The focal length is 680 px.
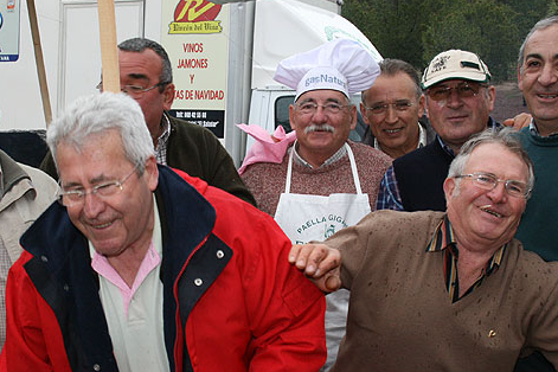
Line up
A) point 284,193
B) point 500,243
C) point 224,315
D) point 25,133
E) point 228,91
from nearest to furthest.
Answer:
1. point 224,315
2. point 500,243
3. point 284,193
4. point 25,133
5. point 228,91

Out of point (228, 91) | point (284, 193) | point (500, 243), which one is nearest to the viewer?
point (500, 243)

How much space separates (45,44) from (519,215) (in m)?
6.54

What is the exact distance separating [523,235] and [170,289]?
5.01 ft

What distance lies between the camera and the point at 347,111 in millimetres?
3491

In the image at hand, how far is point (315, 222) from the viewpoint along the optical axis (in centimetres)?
331

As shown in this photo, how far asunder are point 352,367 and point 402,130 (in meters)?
2.01

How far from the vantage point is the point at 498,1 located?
31345 mm

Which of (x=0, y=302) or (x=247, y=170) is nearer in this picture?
(x=0, y=302)

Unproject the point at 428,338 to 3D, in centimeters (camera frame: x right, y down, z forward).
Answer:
(53, 55, 245)

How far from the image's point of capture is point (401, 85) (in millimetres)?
4254

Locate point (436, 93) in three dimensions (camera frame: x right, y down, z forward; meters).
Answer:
(0.80, -0.47, 3.54)

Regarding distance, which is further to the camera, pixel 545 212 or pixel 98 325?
pixel 545 212

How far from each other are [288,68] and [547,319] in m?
1.88

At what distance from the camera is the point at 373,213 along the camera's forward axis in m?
2.69

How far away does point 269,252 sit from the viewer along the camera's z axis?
222 centimetres

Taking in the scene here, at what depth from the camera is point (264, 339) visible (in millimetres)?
2191

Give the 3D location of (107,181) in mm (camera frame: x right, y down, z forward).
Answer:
(-510, -12, 2009)

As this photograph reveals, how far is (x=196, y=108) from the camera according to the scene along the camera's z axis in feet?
23.3

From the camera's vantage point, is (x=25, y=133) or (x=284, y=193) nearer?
(x=284, y=193)

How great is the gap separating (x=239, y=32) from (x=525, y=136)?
4.41 metres

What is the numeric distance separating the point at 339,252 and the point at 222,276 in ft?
1.56

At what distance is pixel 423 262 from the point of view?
2543mm
